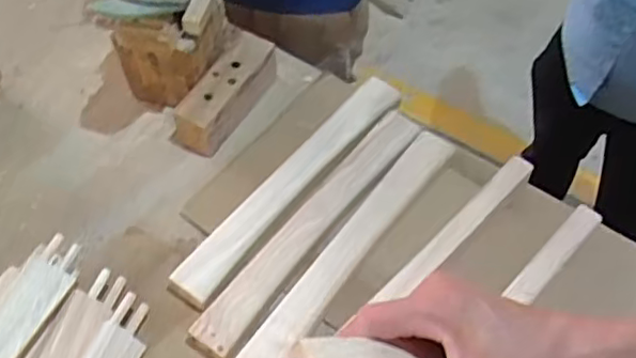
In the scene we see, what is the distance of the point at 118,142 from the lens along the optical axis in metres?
0.815

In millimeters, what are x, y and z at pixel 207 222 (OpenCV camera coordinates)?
(-128, 52, 756)

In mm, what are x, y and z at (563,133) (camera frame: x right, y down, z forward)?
(481, -86, 1331)

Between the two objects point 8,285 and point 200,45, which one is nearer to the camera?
point 8,285

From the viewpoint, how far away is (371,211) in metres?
0.743

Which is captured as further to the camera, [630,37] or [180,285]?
[630,37]

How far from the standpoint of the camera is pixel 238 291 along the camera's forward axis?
69.5cm

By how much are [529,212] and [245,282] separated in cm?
36.0

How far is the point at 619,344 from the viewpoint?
0.376 meters

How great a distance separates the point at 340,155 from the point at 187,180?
0.598 feet

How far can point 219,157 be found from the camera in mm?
796

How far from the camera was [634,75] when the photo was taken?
0.903 meters

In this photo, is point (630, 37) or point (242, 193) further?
point (630, 37)

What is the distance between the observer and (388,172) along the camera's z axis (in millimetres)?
755

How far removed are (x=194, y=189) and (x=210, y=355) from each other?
0.203 metres

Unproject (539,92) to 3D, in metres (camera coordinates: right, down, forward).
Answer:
(0.403, -0.154, 1.246)

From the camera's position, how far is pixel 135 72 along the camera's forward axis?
2.635 feet

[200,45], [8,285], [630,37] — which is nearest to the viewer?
[8,285]

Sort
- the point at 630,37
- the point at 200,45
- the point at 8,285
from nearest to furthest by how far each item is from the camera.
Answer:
the point at 8,285
the point at 200,45
the point at 630,37

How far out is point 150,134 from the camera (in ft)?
2.679

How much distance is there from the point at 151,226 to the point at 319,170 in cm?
20.3

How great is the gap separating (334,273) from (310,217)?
0.245 ft

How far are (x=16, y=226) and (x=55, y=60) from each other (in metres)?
0.254
